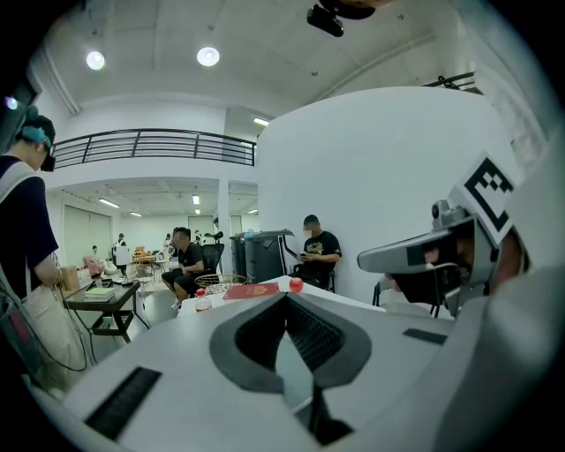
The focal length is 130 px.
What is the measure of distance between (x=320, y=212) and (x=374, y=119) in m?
1.272

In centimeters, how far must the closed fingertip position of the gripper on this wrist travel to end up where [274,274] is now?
164.7

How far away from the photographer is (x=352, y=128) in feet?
4.065

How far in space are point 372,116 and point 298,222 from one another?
1672 millimetres

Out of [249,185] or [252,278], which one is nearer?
[252,278]

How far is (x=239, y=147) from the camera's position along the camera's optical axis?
328.1 cm

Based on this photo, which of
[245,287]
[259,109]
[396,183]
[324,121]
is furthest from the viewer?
[259,109]

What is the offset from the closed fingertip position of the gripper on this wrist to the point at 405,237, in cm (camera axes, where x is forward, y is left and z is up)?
(81.8, -107.3, -4.1)

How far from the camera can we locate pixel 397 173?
3.111 feet

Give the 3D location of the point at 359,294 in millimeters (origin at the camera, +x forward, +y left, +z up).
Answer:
(1263, -850, -756)

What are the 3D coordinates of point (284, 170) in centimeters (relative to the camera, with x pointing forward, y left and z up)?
(231.0, -3.4, 100.8)

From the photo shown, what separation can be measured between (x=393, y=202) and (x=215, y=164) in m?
3.357

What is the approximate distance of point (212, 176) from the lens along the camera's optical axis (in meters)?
2.712

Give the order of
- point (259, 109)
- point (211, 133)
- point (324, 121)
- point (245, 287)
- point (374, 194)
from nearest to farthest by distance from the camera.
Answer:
1. point (245, 287)
2. point (374, 194)
3. point (324, 121)
4. point (211, 133)
5. point (259, 109)

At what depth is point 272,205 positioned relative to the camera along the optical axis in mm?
2675

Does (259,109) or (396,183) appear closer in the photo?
(396,183)

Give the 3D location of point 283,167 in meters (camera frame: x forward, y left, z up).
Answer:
(2.334, -0.018, 1.089)

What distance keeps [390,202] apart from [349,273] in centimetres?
87.0

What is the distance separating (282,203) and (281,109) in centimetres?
394.2

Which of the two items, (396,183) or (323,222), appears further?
(323,222)

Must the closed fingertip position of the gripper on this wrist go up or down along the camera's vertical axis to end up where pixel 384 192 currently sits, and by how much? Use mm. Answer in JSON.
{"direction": "up", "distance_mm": 372}

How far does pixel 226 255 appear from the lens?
279.5 cm

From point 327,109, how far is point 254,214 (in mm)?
6422

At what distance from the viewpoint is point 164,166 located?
7.091 ft

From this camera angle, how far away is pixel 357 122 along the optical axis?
117.3 centimetres

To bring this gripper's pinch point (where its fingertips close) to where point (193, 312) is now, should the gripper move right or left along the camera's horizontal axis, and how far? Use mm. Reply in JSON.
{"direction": "left", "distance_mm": 421}

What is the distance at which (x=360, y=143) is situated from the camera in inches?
47.15
